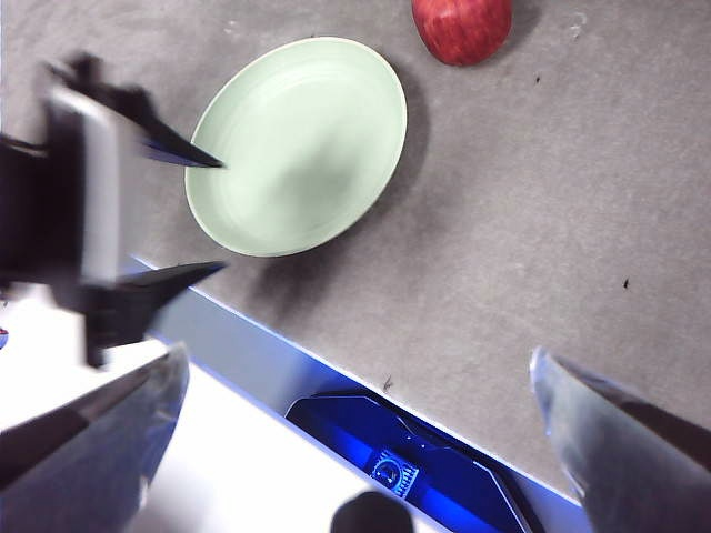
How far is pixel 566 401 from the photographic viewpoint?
11.5 centimetres

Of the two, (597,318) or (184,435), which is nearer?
(597,318)

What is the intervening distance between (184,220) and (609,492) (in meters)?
0.422

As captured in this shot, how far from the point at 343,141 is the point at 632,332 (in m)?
0.258

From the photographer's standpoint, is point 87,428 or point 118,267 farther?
point 118,267

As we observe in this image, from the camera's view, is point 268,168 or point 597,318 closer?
point 597,318

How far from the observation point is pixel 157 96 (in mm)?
523

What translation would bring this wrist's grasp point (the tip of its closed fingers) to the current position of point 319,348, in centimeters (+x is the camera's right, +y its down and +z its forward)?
(-3.3, 3.5, 23.4)

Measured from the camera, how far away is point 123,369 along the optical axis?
423 millimetres

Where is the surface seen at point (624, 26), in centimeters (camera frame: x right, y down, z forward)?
(18.8, -17.3, 36.4)

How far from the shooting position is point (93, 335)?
239mm

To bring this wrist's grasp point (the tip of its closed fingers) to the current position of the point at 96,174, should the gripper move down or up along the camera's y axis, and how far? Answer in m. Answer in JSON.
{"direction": "up", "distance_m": 0.063}

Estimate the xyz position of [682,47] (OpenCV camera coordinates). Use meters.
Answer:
(0.218, -0.150, 0.343)

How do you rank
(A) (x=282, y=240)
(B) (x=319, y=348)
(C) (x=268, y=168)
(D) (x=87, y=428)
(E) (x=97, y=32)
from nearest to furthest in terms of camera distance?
(D) (x=87, y=428) → (B) (x=319, y=348) → (A) (x=282, y=240) → (C) (x=268, y=168) → (E) (x=97, y=32)

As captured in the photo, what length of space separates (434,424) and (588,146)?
0.706 feet

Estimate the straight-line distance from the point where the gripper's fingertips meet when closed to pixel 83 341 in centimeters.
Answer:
17.2

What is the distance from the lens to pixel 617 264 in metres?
0.314

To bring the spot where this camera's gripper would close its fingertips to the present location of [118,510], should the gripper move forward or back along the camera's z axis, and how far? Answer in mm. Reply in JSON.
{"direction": "back", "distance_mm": 36}

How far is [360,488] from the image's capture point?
324 mm

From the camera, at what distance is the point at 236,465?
35.8cm

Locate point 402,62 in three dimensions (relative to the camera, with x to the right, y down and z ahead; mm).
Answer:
(33, -172, 426)

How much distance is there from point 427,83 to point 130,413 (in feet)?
1.216

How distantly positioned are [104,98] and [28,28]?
59.7 cm

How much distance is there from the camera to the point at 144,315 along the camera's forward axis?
0.846 ft

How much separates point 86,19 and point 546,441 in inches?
27.01

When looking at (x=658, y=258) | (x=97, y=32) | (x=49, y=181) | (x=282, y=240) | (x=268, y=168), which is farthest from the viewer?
(x=97, y=32)

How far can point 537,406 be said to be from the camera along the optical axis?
305 millimetres
